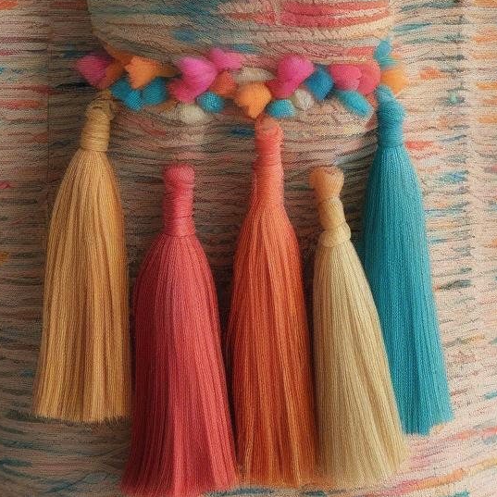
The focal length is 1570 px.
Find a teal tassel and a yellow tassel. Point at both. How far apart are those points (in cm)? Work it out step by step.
Teal tassel: pixel (403, 276), depth ≈ 66.6 cm
Yellow tassel: pixel (87, 288), depth ≈ 66.1 cm
Difference in the image plane ≈ 13.4 cm
Depth difference = 66.6 - 66.1 = 0.5 cm
Distance = sqrt(difference in the image plane^2 + depth difference^2) = sqrt(13.4^2 + 0.5^2) = 13.4 cm
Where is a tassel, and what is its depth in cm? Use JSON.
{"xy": [271, 334], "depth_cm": 65.7}
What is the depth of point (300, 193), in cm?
67.3
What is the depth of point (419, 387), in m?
0.671
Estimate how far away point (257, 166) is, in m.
0.659
